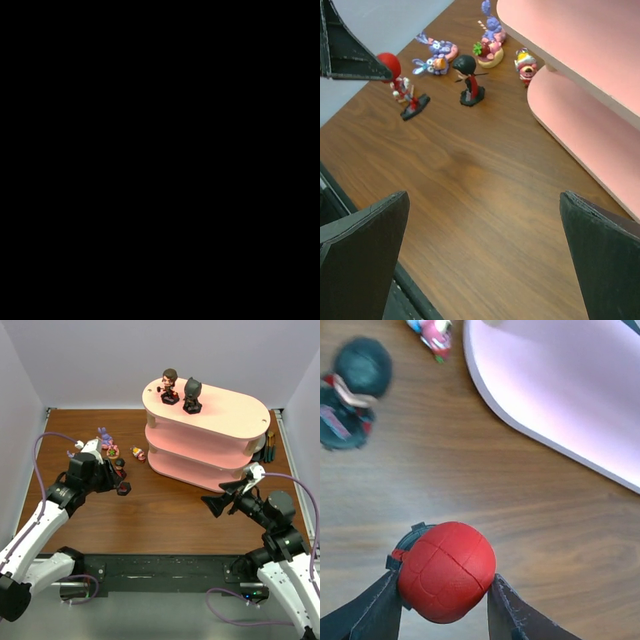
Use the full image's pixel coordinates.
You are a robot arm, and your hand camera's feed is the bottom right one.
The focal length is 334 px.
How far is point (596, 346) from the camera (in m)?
0.375
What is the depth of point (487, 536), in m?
0.350
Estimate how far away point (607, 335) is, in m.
0.381
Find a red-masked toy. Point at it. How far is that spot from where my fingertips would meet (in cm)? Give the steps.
Where the fingertips would meet: at (444, 579), depth ≈ 14.8 cm
Red-masked toy: at (444, 571), depth ≈ 11.9 cm
Forward = object depth − fingertip depth = 11.9 − 14.8 = -2.9 cm
Right of the fingertips ≈ 0.2 cm
Down from the fingertips ≈ -0.8 cm
Straight-line distance = √(forward² + right² + down²) = √((-2.9)² + 0.2² + (-0.8)²) = 3.0 cm
